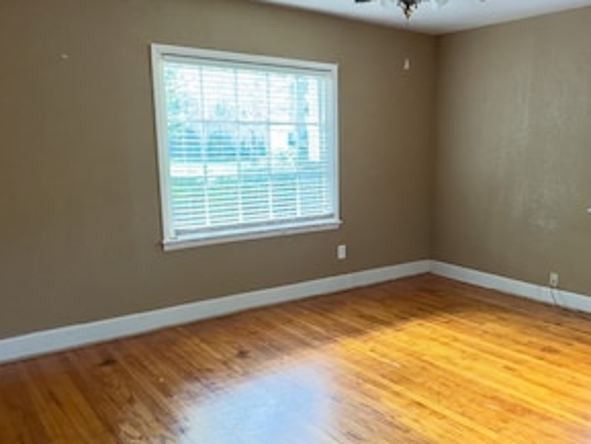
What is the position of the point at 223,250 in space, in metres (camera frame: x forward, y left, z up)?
(4.53, 0.55, -0.24)

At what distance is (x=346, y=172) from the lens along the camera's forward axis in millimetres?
5102

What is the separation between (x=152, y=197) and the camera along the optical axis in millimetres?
4160

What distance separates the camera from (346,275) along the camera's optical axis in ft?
17.2

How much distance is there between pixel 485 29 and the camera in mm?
4982

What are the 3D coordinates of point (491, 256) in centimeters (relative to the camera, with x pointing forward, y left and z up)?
(514, -194, -34)

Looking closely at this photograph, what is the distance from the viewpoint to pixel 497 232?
5.04 metres

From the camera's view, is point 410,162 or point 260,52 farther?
point 410,162

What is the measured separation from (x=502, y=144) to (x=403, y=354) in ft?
8.01

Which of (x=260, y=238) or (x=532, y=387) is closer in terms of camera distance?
(x=532, y=387)

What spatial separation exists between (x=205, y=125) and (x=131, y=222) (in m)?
0.90

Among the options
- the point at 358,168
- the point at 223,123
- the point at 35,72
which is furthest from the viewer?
the point at 358,168

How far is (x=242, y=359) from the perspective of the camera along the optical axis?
362 centimetres

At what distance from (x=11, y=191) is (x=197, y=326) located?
1.55 m

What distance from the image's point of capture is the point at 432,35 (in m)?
5.45

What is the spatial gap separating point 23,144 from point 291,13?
7.41 ft

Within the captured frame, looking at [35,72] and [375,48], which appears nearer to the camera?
[35,72]

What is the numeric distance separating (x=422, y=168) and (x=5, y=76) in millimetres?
3692

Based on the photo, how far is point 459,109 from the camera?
17.5 ft

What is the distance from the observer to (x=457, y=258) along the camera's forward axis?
555cm

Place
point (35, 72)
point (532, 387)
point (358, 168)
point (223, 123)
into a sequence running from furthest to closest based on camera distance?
point (358, 168) → point (223, 123) → point (35, 72) → point (532, 387)

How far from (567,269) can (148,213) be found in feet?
11.3

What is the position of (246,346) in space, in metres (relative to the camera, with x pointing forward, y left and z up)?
(3.83, 0.31, -0.87)
